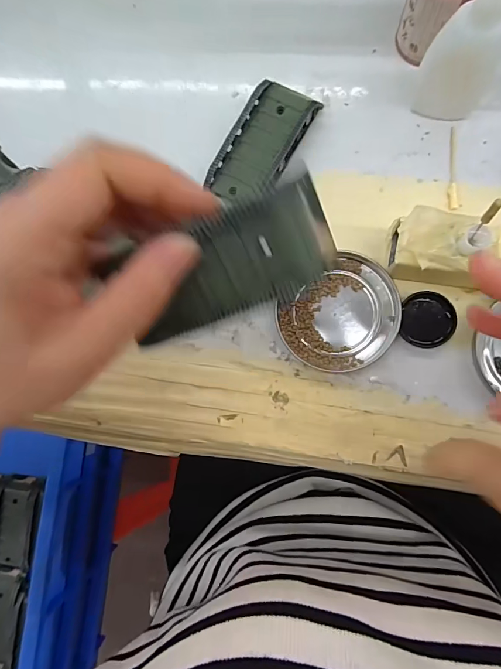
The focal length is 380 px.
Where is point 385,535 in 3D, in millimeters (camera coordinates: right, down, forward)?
(108, 160, 306)

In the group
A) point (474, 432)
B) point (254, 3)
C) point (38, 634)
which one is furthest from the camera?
point (38, 634)

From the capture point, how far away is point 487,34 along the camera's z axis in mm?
207

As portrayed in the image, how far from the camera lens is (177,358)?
26.5 centimetres

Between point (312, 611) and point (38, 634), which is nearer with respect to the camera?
point (312, 611)

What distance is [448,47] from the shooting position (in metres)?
0.222

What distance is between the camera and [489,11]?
0.199 m

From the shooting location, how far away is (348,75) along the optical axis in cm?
28.1

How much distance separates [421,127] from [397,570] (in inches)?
11.71

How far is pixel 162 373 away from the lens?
26.3 cm

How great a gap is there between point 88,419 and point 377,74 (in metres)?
0.321

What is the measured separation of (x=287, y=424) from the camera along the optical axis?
25.6 cm

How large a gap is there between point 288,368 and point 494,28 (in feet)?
0.724

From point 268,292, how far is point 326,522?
250mm

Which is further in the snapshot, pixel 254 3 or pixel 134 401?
pixel 254 3

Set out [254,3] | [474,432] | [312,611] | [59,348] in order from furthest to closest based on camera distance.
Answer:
[254,3] > [474,432] > [312,611] > [59,348]

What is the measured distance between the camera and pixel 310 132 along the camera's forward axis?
27.7 centimetres

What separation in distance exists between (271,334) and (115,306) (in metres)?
0.141

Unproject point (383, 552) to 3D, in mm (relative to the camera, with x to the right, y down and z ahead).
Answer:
(95, 156, 275)

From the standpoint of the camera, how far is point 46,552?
0.377 meters

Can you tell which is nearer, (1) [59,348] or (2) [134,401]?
(1) [59,348]

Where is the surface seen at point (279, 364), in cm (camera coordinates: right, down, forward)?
(2.0, 2.0, 26.2)

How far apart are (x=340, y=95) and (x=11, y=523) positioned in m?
0.542
